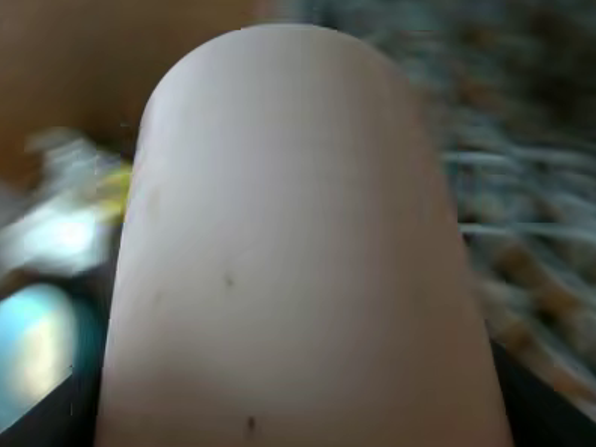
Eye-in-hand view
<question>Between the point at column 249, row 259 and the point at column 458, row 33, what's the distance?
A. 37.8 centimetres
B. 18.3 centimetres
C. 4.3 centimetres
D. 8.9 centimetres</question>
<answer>A.</answer>
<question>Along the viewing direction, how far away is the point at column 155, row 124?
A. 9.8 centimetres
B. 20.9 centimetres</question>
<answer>A.</answer>
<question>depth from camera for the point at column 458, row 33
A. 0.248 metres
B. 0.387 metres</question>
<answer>B.</answer>
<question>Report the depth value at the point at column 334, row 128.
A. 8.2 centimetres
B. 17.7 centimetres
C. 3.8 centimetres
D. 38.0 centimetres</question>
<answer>A.</answer>
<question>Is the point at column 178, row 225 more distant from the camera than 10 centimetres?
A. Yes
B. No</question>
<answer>B.</answer>
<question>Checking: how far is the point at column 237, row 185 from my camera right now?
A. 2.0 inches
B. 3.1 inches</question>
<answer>B.</answer>
